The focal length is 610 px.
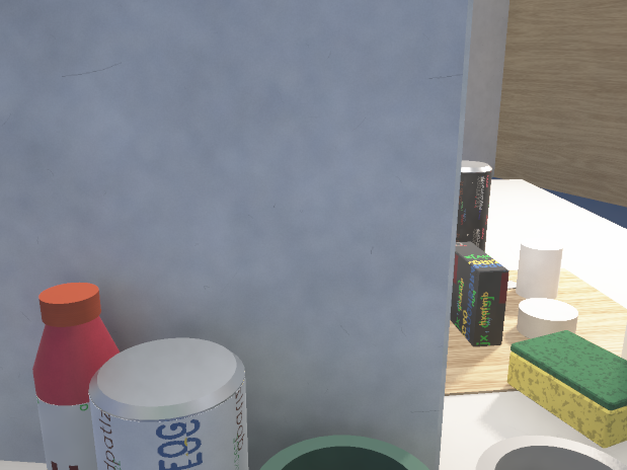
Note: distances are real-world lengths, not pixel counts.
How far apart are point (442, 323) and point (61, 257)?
220mm

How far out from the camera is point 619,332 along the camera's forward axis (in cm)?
57.6

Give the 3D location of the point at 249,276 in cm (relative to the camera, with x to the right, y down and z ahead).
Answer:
(-3.6, 2.3, 34.1)

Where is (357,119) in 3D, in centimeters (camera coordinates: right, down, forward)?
(2.2, -5.9, 31.0)

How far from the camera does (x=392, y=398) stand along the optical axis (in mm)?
355

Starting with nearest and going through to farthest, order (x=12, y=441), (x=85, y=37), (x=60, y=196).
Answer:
1. (x=85, y=37)
2. (x=60, y=196)
3. (x=12, y=441)

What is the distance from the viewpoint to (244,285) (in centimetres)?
34.3

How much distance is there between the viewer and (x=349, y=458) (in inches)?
13.33

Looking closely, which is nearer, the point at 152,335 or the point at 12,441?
the point at 152,335

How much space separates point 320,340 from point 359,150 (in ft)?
0.37

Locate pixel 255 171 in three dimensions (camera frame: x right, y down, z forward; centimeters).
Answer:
(-3.1, -3.4, 32.3)

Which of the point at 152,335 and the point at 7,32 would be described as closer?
the point at 7,32

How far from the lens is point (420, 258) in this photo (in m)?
0.33

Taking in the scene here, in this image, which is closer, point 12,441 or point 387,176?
point 387,176

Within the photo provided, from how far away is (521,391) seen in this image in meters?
0.47

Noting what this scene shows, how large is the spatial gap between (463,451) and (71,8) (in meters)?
0.36

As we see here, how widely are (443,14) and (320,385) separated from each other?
8.42 inches

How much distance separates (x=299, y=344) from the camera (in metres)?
0.35

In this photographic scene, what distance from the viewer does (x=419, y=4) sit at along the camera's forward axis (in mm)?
292

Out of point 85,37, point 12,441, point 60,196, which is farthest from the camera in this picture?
point 12,441

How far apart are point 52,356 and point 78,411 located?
3.3 cm

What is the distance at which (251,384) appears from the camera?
361mm

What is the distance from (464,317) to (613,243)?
40.7cm
